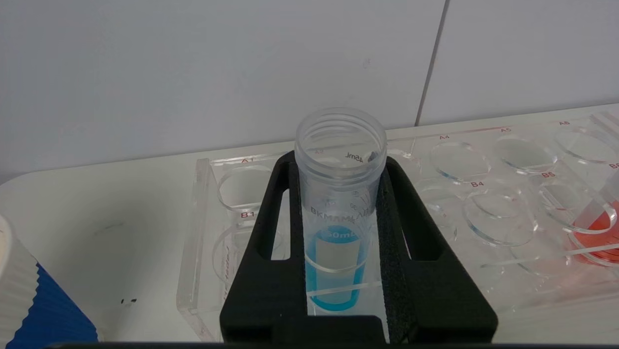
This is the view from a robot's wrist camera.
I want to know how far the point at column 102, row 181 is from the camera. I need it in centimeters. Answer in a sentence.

Its depth is about 27.8 cm.

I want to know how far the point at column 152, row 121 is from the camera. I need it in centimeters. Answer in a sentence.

Its depth is about 26.0 cm.

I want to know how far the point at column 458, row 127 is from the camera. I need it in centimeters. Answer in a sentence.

Its depth is about 30.7 cm.

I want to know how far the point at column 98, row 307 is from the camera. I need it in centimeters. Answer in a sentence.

Its depth is about 20.5 cm.

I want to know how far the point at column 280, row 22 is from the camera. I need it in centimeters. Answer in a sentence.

Its depth is about 21.9 cm.

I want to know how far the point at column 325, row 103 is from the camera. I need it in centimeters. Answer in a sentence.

Its depth is about 27.3 cm.

